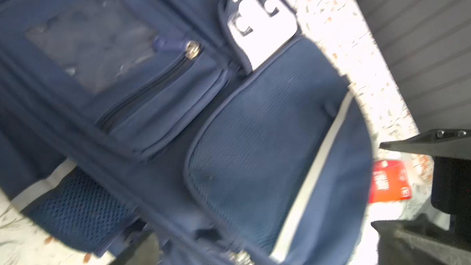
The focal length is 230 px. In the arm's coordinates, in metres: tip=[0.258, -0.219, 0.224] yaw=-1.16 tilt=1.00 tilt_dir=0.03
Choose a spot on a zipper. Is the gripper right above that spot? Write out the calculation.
Zipper: at (108, 122)
Spot straight below the gripper: (200, 234)
Gap right in the image ≈ -0.075 m
Gap up in the image ≈ 0.070 m
Image right, in the arm's axes = (cos(yaw), sin(yaw)) = (cos(-1.16), sin(-1.16)) = (0.399, -0.917)
Image up, in the arm's axes = (-sin(yaw), cos(yaw)) = (0.917, 0.399)
Move = gap right · image right + gap up · image up = -0.075 · (0.399, -0.917) + 0.070 · (0.917, 0.399) = (0.034, 0.097) m
New position = tip + move = (0.258, -0.219) + (0.034, 0.097) = (0.292, -0.122) m
Length of the move = √(0.034² + 0.097²) = 0.103 m
Lined up (within 0.02 m)? 0.103 ≥ 0.02, so no
